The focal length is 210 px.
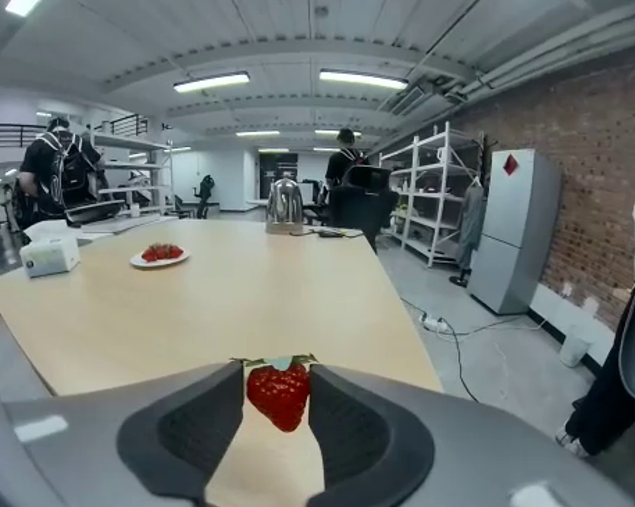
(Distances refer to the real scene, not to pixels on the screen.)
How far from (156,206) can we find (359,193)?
4240 mm

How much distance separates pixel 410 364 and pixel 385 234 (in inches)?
195.24

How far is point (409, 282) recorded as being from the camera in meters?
2.464

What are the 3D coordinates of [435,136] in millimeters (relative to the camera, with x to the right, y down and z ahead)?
(1733, -1646, 2703)

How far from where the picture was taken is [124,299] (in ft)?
0.845

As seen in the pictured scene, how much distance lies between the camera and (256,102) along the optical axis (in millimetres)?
3813

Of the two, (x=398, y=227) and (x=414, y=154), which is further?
(x=398, y=227)

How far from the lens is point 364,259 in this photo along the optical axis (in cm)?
58.4

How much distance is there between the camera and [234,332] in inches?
9.46

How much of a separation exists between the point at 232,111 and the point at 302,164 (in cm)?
206.4

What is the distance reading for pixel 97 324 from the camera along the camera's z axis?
18.8cm

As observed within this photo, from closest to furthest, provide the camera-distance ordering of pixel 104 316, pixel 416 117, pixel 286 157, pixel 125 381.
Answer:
pixel 125 381 < pixel 104 316 < pixel 416 117 < pixel 286 157

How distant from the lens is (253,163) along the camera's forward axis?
495.8 centimetres

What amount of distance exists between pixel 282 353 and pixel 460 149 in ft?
13.002

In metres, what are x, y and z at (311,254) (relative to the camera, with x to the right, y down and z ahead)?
(-0.015, 0.004, 0.577)

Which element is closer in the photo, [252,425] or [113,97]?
[252,425]

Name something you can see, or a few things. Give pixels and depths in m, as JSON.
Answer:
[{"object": "red strawberry", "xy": [278, 400], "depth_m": 0.092}]

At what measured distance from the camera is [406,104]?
3375mm
